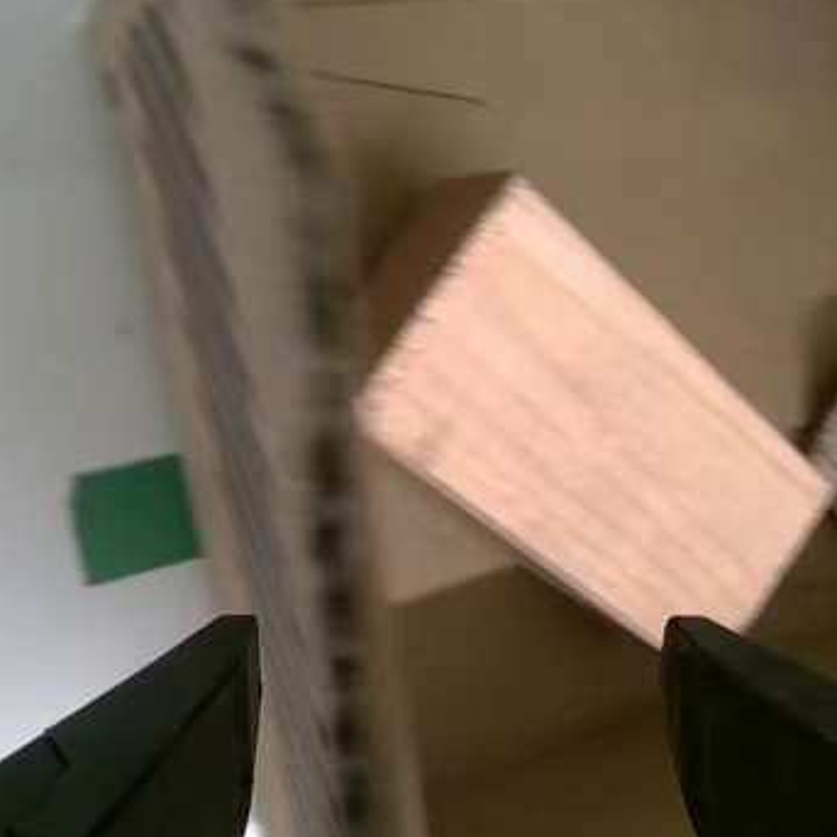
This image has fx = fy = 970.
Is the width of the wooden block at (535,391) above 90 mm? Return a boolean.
false

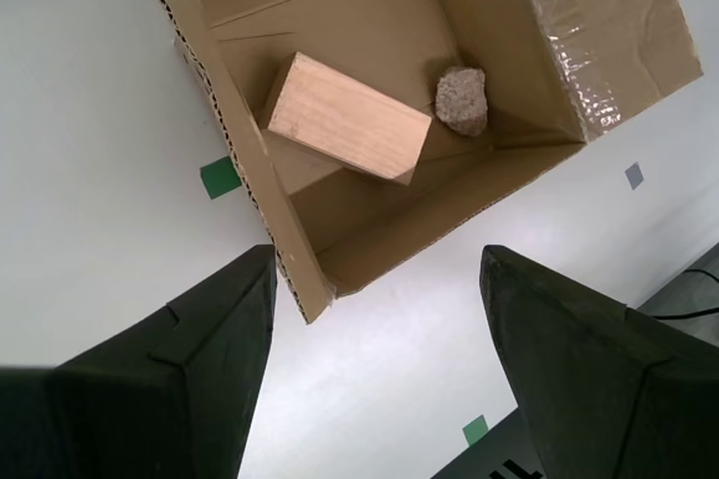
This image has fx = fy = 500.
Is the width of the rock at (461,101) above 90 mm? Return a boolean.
false

